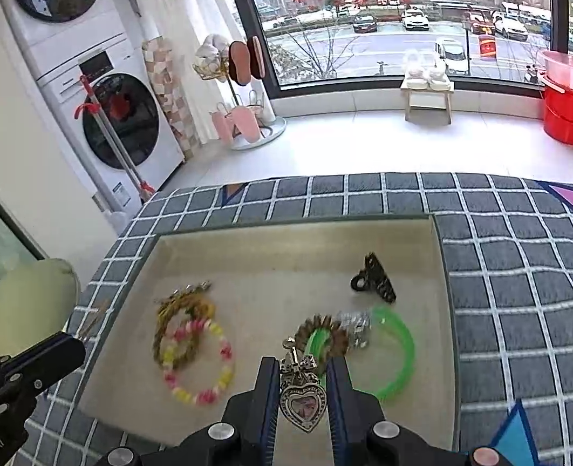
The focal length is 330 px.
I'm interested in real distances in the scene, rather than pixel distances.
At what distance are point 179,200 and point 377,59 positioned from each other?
5.572 feet

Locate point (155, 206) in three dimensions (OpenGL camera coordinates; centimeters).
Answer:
(-19.4, 4.4, -46.9)

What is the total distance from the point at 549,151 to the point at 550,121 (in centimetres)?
22.1

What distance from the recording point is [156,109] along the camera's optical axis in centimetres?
163.4

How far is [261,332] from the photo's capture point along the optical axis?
26.1 cm

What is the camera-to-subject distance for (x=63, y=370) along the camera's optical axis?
142 mm

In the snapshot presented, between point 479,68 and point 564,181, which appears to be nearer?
point 564,181

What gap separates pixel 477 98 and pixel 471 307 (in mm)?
1793

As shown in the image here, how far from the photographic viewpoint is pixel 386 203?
1.122 ft

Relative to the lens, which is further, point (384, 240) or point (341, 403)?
point (384, 240)

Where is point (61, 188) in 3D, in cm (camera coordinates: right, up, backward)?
(-72.2, 17.3, -88.7)

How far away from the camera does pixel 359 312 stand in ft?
0.782

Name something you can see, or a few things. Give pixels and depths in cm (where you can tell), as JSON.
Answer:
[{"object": "silver heart-shaped pendant", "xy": [303, 402], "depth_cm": 11.2}, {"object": "green bangle", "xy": [394, 348]}]

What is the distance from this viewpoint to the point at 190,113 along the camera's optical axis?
184.5 centimetres

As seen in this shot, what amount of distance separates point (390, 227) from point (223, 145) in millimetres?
1786

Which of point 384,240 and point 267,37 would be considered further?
point 267,37

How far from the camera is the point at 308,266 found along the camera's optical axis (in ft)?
0.986

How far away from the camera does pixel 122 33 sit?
52.12 inches
